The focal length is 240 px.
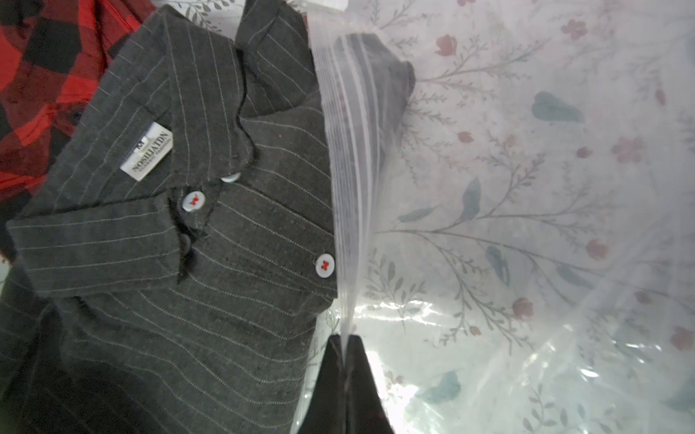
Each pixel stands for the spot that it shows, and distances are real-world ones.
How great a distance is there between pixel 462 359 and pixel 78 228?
0.25 m

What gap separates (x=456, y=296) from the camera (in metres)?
0.15

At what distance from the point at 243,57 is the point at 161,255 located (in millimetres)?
130

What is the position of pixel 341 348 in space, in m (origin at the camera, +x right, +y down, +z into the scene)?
(-0.001, 0.045, 0.087)

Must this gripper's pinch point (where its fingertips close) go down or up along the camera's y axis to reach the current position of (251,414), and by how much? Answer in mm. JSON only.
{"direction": "down", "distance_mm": 60}

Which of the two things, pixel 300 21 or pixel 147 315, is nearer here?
pixel 147 315

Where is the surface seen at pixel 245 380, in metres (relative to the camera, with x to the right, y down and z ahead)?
(-0.058, 0.091, 0.142)

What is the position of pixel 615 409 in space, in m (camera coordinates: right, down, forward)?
(0.148, 0.100, 0.133)

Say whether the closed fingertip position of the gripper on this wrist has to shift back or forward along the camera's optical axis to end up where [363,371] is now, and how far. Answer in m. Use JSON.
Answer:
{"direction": "back", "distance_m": 0.021}

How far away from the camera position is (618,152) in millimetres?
149

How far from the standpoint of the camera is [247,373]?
142mm

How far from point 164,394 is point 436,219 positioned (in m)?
0.20

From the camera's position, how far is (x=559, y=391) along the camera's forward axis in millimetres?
138

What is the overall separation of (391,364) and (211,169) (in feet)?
0.52

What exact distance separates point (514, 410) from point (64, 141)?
0.34m

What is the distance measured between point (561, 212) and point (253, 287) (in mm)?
193

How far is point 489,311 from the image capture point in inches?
5.83

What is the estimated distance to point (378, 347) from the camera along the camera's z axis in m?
0.15

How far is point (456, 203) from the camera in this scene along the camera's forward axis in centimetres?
15.9

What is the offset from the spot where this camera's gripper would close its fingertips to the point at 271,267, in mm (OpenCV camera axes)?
(-45, -20, 52)

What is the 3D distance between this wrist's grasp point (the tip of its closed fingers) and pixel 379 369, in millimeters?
74

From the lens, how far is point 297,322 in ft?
0.50

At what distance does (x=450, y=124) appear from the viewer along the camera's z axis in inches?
6.55
